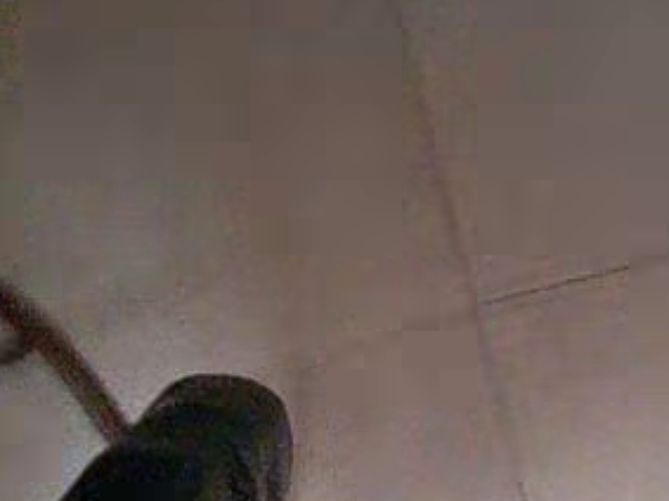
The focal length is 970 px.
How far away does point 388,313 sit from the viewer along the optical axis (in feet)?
2.206

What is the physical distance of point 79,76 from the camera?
856 millimetres

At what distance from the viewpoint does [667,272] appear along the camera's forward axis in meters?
0.590

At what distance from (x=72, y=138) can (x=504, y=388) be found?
43.4cm

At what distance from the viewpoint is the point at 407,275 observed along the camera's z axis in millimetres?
668

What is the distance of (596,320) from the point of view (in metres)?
0.608

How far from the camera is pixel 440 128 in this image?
667mm

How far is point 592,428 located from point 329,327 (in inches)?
7.89

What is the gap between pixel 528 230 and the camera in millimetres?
632

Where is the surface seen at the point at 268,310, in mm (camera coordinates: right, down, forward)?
(-47, 45, 719)

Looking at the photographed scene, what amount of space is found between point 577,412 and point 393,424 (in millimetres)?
131

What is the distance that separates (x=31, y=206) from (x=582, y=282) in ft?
1.582

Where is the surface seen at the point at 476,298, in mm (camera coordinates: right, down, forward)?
(96, 32, 645)

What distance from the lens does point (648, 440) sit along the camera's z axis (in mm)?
587

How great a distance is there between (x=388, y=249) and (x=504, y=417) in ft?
0.466

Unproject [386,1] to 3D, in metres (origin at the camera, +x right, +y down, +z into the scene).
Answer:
(0.038, -0.172, 0.696)

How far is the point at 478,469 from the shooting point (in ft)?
2.081

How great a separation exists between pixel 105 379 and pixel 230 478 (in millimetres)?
733
